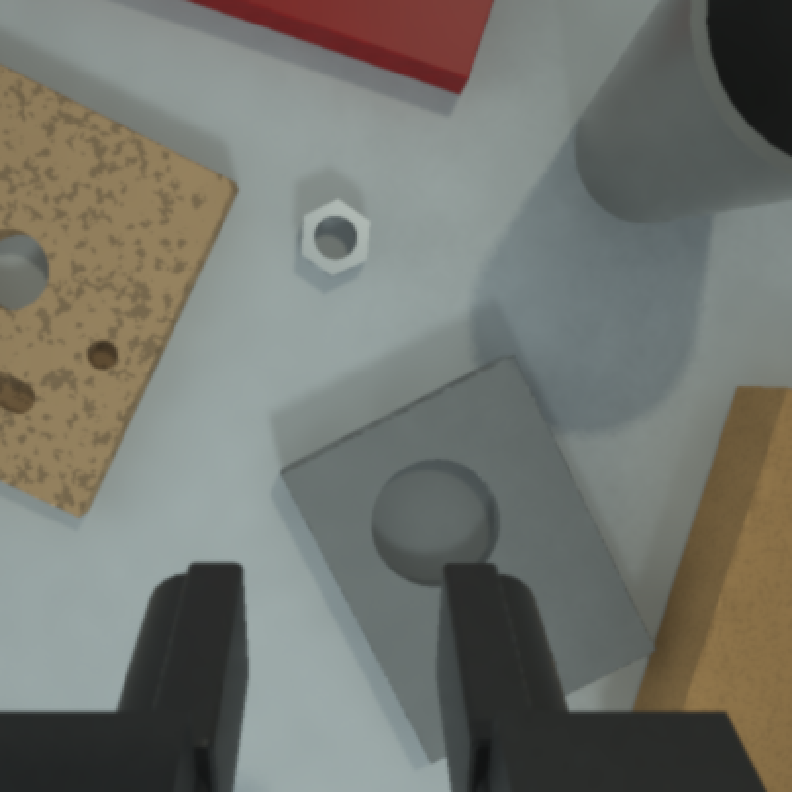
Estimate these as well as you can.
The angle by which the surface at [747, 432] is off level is 90 deg.
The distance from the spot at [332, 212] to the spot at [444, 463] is 8.2 cm.
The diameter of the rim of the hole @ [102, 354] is 0.9 cm.
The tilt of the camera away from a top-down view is 5 deg.
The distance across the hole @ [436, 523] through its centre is 3.8 cm.
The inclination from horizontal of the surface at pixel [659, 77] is 85 deg.
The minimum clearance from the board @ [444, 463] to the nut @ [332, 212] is 4.4 cm.
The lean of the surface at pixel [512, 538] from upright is 90 deg.
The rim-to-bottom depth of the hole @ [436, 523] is 0.9 cm.
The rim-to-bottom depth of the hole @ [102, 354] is 0.7 cm.
